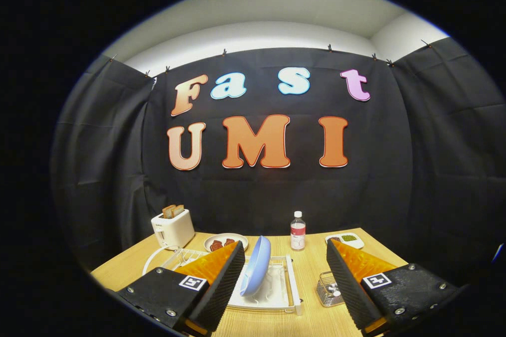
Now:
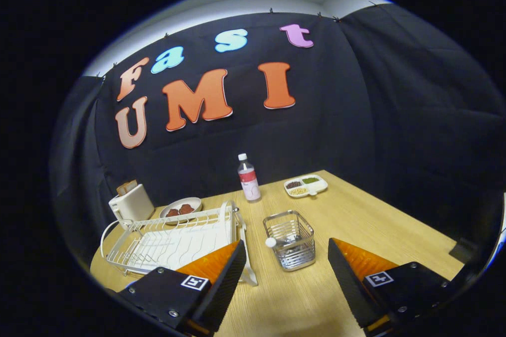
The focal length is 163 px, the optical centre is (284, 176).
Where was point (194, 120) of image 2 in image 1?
[251, 164]
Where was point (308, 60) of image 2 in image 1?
[364, 115]
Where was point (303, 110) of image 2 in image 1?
[353, 171]
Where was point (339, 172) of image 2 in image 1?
[374, 233]
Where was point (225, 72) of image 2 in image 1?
[287, 119]
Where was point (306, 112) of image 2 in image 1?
[355, 173]
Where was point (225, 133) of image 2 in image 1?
[280, 182]
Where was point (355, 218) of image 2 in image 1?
hidden
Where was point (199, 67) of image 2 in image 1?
[261, 106]
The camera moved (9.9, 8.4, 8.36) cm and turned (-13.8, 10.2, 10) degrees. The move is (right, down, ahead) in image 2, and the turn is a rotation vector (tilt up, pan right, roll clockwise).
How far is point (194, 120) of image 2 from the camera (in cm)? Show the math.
Match in image 1: (251, 164)
Lens distortion: too large to triangulate
Estimated depth ≈ 63.5 cm
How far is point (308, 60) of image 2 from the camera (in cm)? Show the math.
Match in image 1: (364, 115)
Lens distortion: too large to triangulate
Estimated depth ≈ 63.8 cm
